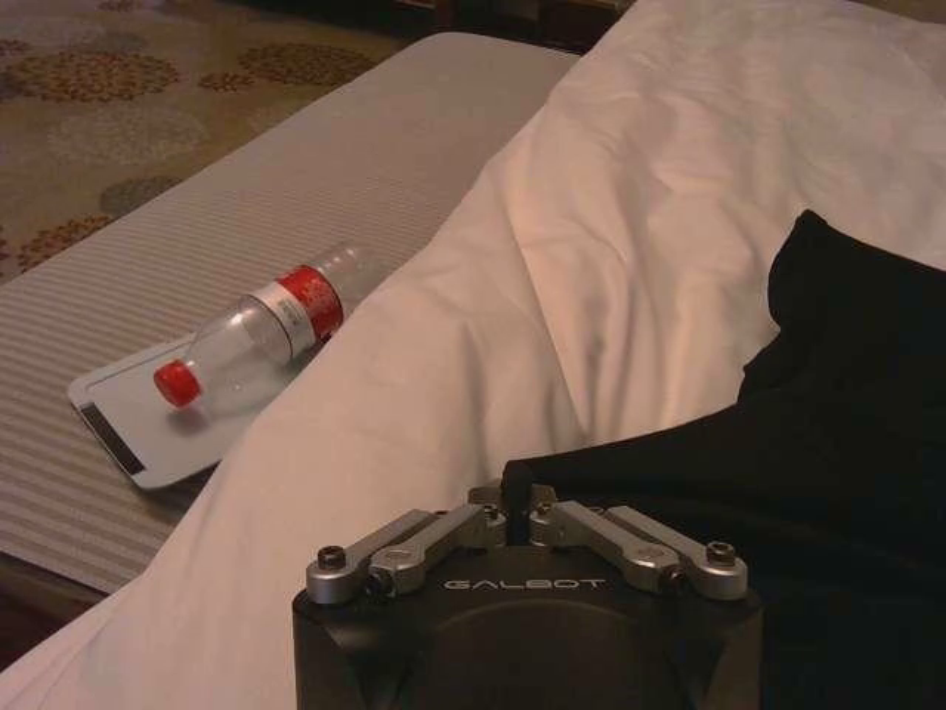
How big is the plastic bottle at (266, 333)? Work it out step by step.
Physical size ≈ 19.3 cm
Edge pixels: (199, 397), (361, 245)
Size in the image = sqrt((361 - 199)^2 + (397 - 245)^2) = 222 px
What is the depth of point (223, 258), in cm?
61.6
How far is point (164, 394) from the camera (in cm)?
42.7
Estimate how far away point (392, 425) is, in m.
0.222
